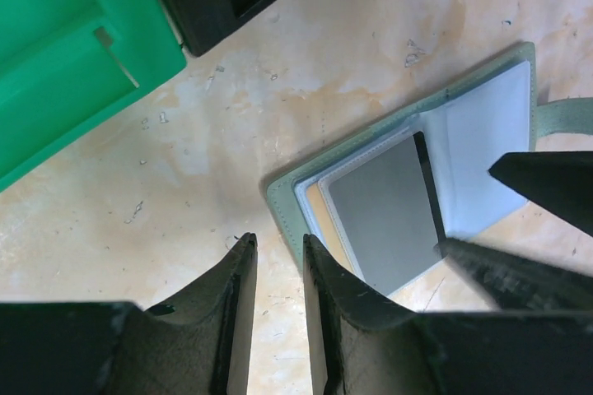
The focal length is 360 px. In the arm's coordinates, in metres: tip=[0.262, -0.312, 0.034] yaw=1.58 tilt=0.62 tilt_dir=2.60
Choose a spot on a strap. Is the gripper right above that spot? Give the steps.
Strap: at (584, 119)
Spot straight below the gripper: (263, 223)
Gap right in the image ≈ 0.176 m
Gap up in the image ≈ 0.043 m
Image right, in the arm's axes = (cos(yaw), sin(yaw)) = (cos(1.58), sin(1.58)) = (-0.009, 1.000)
Image up, in the arm's axes = (-sin(yaw), cos(yaw)) = (-1.000, -0.009)
Move = gap right × image right + gap up × image up = 0.176 × (-0.009, 1.000) + 0.043 × (-1.000, -0.009) = (-0.045, 0.176) m
Target = tip + move = (0.262, -0.312) + (-0.045, 0.176) = (0.217, -0.136) m
Length of the move = √((-0.045)² + 0.176²) = 0.182 m
Lined up (within 0.02 m)? 0.182 ≥ 0.02, so no
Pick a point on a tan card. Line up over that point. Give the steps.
Tan card: at (322, 223)
Spot straight below the gripper: (263, 223)
Gap right in the image ≈ 0.029 m
Gap up in the image ≈ -0.002 m
Image right, in the arm's axes = (cos(yaw), sin(yaw)) = (cos(1.58), sin(1.58)) = (-0.009, 1.000)
Image up, in the arm's axes = (-sin(yaw), cos(yaw)) = (-1.000, -0.009)
Move = gap right × image right + gap up × image up = 0.029 × (-0.009, 1.000) + (-0.002) × (-1.000, -0.009) = (0.002, 0.029) m
Target = tip + move = (0.262, -0.312) + (0.002, 0.029) = (0.264, -0.283) m
Length of the move = √(0.002² + 0.029²) = 0.029 m
Already lined up (within 0.02 m)? 0.029 ≥ 0.02, so no
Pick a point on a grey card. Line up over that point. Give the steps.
Grey card: at (380, 217)
Spot straight below the gripper: (263, 223)
Gap right in the image ≈ 0.061 m
Gap up in the image ≈ -0.004 m
Image right, in the arm's axes = (cos(yaw), sin(yaw)) = (cos(1.58), sin(1.58)) = (-0.009, 1.000)
Image up, in the arm's axes = (-sin(yaw), cos(yaw)) = (-1.000, -0.009)
Move = gap right × image right + gap up × image up = 0.061 × (-0.009, 1.000) + (-0.004) × (-1.000, -0.009) = (0.003, 0.061) m
Target = tip + move = (0.262, -0.312) + (0.003, 0.061) = (0.265, -0.251) m
Length of the move = √(0.003² + 0.061²) = 0.061 m
Already lined up (within 0.02 m)? 0.061 ≥ 0.02, so no
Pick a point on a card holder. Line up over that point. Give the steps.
Card holder: at (484, 132)
Spot straight below the gripper: (263, 223)
Gap right in the image ≈ 0.124 m
Gap up in the image ≈ 0.037 m
Image right, in the arm's axes = (cos(yaw), sin(yaw)) = (cos(1.58), sin(1.58)) = (-0.009, 1.000)
Image up, in the arm's axes = (-sin(yaw), cos(yaw)) = (-1.000, -0.009)
Move = gap right × image right + gap up × image up = 0.124 × (-0.009, 1.000) + 0.037 × (-1.000, -0.009) = (-0.038, 0.124) m
Target = tip + move = (0.262, -0.312) + (-0.038, 0.124) = (0.224, -0.188) m
Length of the move = √((-0.038)² + 0.124²) = 0.130 m
Already lined up (within 0.02 m)? 0.130 ≥ 0.02, so no
